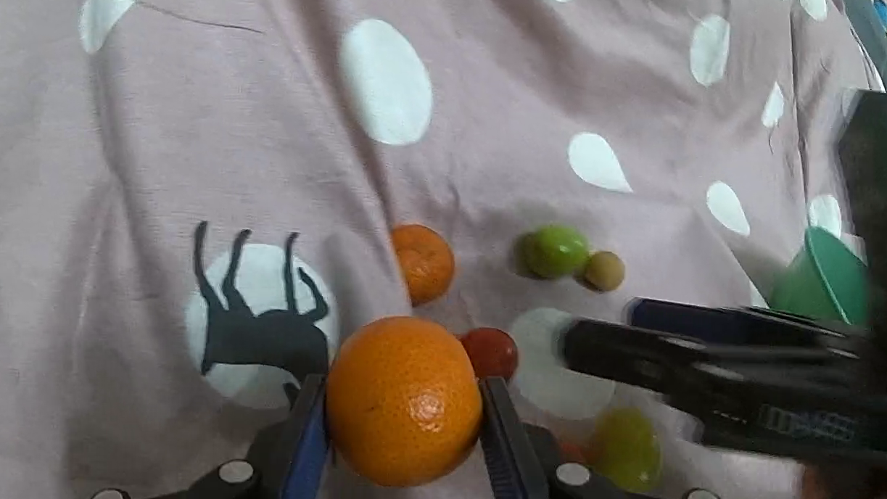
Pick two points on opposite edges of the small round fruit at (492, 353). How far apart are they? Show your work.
Actual size: about 2.7 cm
Edges: (481, 328), (504, 380)
Size in pixels = sqrt((504 - 481)^2 + (380 - 328)^2) = 57 px
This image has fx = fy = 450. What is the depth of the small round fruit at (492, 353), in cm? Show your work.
Depth = focal length * actual size / size in pixels = 450 * 2.7 / 57 = 21.3 cm
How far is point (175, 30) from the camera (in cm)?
16.2
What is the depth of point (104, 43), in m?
0.147
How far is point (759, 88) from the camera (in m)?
0.362
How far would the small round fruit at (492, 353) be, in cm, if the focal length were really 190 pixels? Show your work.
Depth = focal length * actual size / size in pixels = 190 * 2.7 / 57 = 9.0 cm
